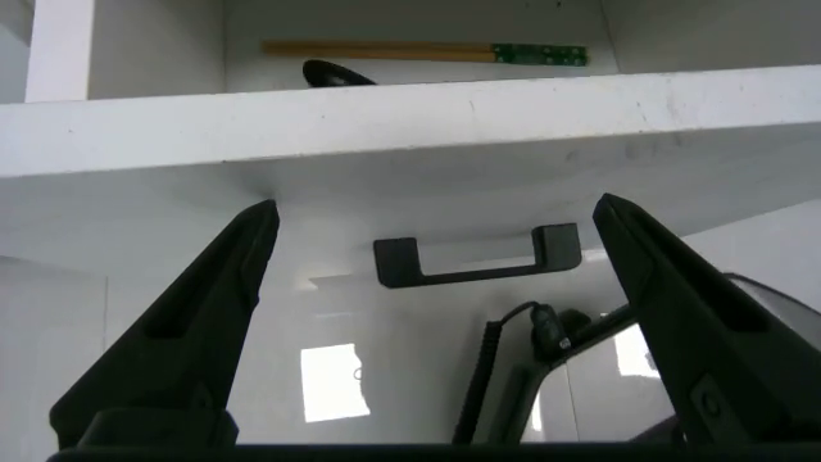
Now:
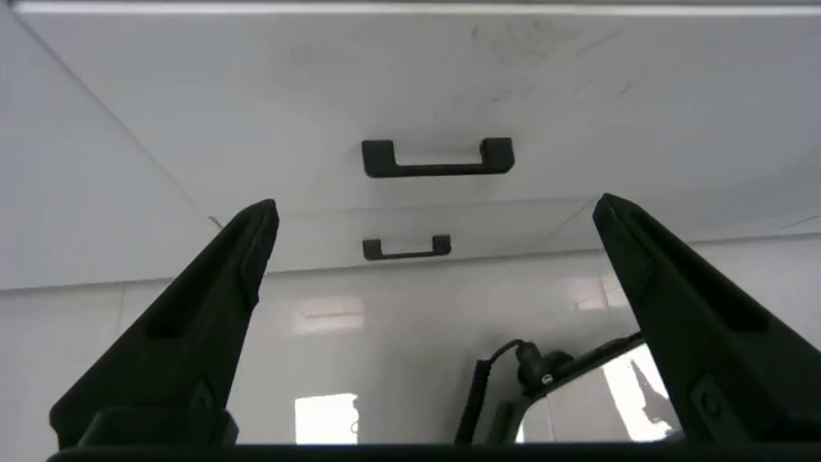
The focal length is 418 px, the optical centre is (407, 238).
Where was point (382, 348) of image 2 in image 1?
[389, 305]
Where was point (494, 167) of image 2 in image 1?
moved
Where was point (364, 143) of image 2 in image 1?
moved
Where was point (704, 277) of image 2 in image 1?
on the gripper
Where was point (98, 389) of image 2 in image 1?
on the gripper
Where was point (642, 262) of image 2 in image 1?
on the gripper
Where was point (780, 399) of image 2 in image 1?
on the gripper
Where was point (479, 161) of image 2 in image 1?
moved
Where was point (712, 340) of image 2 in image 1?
on the gripper
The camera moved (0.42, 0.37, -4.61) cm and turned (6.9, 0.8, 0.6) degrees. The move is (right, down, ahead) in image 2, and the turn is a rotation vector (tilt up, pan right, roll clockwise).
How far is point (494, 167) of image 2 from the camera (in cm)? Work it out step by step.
In image 1: it moved, so can't triangulate
Depth by eye ≈ 27.7 cm
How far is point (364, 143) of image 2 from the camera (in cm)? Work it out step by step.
In image 1: it moved, so can't triangulate
Depth by eye ≈ 25.3 cm
